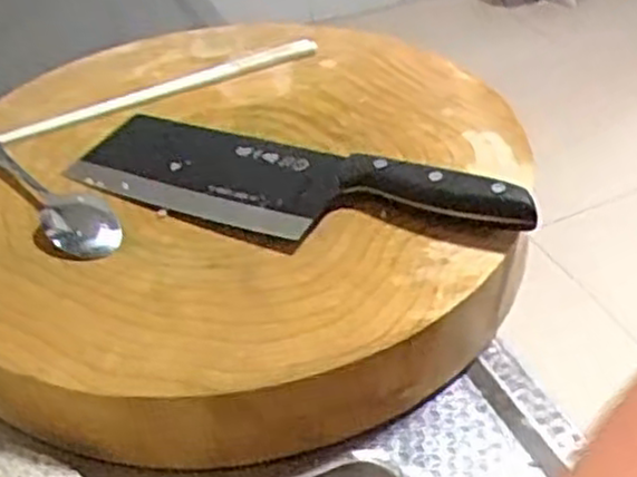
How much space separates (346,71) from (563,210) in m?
1.256

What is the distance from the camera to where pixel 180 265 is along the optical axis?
1.556ft

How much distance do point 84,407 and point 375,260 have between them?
0.563ft

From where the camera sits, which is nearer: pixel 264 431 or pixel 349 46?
pixel 264 431

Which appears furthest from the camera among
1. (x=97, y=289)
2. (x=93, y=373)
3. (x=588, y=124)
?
(x=588, y=124)

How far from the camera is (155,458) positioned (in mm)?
438

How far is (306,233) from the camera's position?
19.16 inches

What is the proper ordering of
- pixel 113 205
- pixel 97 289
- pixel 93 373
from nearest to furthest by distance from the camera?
pixel 93 373 < pixel 97 289 < pixel 113 205

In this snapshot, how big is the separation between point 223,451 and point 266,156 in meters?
0.188

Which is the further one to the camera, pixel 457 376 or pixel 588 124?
pixel 588 124

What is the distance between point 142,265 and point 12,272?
70 mm

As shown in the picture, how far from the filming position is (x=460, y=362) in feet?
1.569

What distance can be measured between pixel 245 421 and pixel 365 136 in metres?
0.226

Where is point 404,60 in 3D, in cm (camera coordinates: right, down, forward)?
(6.6, -13.6, 64.9)

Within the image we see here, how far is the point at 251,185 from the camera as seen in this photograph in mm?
514

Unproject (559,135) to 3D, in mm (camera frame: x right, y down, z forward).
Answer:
(559, -239, 1953)

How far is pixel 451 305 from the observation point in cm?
44.8

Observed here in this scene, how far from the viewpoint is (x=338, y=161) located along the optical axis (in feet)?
1.708

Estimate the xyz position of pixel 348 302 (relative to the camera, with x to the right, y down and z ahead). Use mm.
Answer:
(16, 34, 453)

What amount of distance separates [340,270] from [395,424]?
3.51 inches

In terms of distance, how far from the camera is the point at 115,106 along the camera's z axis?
0.567m

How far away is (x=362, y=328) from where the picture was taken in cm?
43.5
